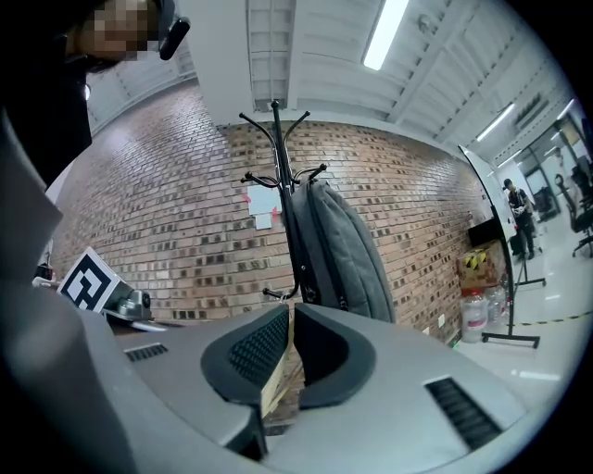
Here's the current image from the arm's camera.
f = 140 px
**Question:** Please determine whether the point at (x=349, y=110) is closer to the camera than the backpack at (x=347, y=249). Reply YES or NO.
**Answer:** NO

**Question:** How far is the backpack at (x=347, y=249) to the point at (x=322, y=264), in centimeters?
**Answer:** Close to 4.4 centimeters.

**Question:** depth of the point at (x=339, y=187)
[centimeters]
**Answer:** Estimated at 92.7 centimeters.

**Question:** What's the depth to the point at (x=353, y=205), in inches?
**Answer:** Roughly 35.3 inches from the viewpoint.

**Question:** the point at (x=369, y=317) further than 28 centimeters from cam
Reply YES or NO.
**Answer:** NO

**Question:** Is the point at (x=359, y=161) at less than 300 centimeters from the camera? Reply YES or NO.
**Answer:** YES

